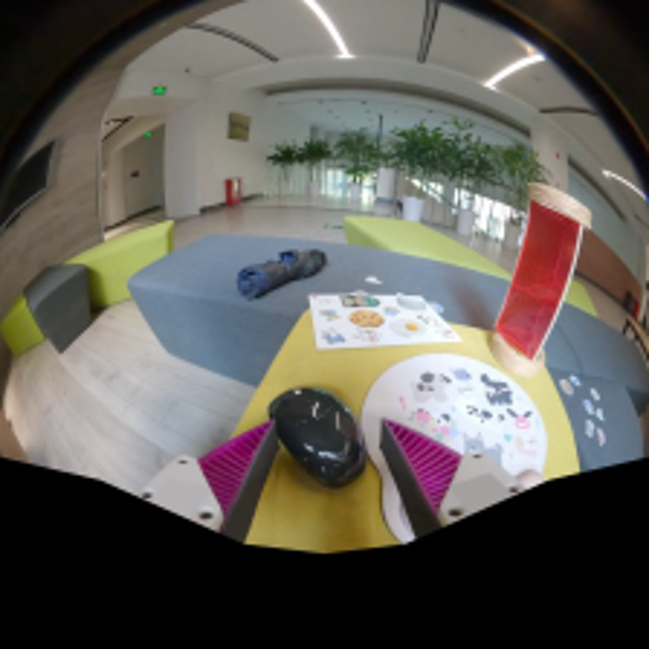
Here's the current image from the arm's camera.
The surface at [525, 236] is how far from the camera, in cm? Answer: The depth is 23.5 centimetres.
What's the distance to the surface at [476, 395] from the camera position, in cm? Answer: 24.4 centimetres from the camera.
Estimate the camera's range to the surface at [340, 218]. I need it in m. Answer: About 3.378 metres.
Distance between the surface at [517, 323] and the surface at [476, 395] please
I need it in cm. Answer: roughly 13.3 centimetres
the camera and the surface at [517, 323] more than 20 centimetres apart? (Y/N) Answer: Y
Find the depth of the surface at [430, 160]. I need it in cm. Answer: About 291.1 centimetres from the camera.
